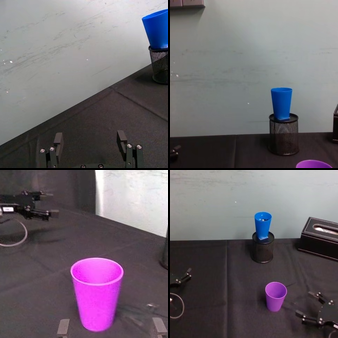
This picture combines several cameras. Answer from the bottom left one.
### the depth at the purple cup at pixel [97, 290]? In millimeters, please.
Roughly 215 mm.

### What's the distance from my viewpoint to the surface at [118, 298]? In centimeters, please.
Roughly 32.0 cm.

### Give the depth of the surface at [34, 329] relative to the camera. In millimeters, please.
Roughly 266 mm.

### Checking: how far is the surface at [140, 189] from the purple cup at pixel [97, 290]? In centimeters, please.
Roughly 81.1 cm.

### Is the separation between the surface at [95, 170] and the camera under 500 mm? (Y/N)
N.

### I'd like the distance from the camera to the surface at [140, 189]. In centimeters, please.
Roughly 91.3 cm.

